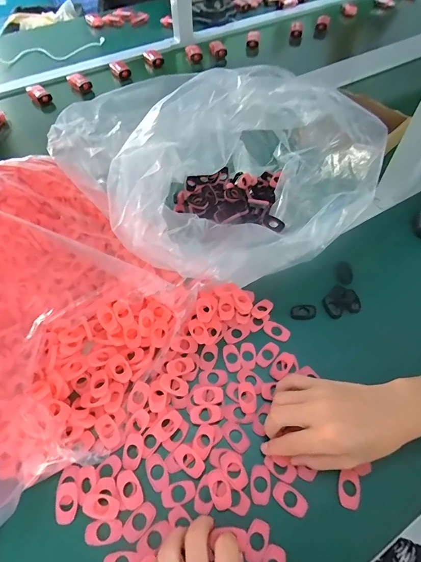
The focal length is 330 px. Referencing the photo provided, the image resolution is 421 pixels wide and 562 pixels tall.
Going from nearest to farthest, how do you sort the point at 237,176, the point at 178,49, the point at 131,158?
the point at 131,158, the point at 237,176, the point at 178,49

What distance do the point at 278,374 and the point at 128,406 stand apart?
168mm

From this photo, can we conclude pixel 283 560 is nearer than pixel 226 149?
Yes

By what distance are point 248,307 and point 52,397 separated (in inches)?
9.59

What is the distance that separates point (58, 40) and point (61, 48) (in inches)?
1.83

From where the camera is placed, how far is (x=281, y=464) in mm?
324

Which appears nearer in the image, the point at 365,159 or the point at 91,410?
the point at 91,410

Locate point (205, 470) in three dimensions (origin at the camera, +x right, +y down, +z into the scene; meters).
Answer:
(-0.005, 0.187, 0.323)

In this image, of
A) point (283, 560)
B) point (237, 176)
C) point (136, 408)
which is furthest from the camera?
point (237, 176)

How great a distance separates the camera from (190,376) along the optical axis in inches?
14.88

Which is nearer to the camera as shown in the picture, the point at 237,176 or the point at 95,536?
the point at 95,536

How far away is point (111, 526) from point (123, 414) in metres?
0.095

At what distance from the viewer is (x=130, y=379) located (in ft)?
1.212

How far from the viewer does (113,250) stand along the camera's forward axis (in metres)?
0.459

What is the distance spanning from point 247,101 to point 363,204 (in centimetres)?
20.0

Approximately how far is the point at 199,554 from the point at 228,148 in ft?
1.465

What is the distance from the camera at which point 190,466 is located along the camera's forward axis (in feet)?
1.055

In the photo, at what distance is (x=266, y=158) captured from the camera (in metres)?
0.587

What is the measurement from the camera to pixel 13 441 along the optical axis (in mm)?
318

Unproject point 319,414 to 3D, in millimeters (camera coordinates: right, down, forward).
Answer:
(97, 118, 291)

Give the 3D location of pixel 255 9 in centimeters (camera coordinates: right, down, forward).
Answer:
(16.6, -100.9, 122.4)

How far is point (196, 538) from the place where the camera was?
26.1cm

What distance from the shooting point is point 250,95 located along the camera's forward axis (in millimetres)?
412
